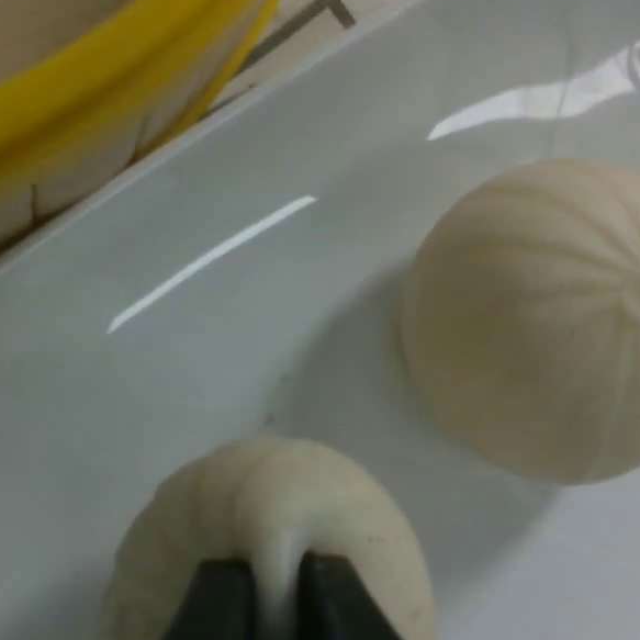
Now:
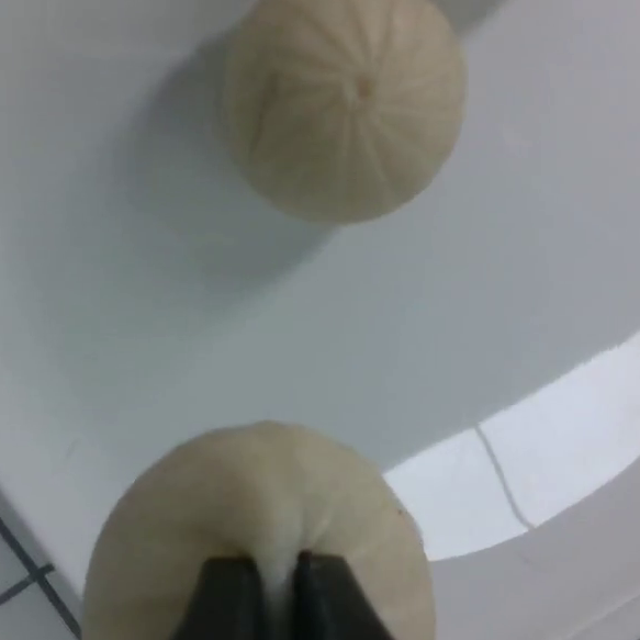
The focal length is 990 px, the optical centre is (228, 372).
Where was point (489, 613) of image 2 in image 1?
out of view
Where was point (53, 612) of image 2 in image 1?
out of view
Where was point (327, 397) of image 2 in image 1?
out of view
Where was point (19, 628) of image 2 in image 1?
out of view
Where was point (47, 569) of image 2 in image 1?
out of view
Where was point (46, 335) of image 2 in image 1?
out of view
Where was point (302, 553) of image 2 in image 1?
on the gripper
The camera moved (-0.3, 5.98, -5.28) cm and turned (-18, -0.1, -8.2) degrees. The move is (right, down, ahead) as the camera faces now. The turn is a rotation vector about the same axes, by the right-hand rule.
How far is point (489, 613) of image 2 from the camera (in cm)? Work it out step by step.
In image 1: out of view, so can't triangulate
Depth ≈ 26.8 cm
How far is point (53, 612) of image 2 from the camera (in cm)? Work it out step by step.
In image 1: out of view, so can't triangulate
Depth ≈ 24.9 cm
